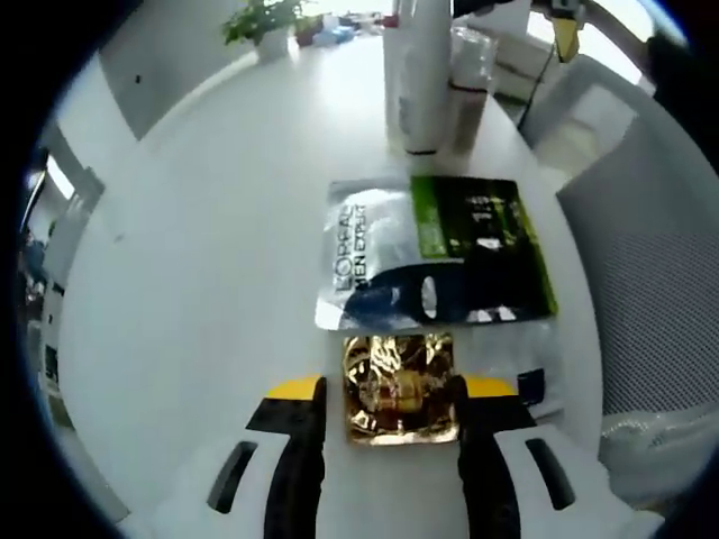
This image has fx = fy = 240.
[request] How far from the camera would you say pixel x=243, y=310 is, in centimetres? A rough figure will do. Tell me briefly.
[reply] 14 centimeters or so.
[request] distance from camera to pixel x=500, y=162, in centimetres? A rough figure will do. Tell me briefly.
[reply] 19 centimeters from the camera.
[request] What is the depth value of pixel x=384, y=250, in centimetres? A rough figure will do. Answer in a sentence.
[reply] Its depth is about 15 centimeters.
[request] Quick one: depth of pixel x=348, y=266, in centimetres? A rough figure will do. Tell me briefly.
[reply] Looks like 15 centimeters.
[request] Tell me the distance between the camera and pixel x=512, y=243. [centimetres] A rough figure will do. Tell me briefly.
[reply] Approximately 15 centimeters.
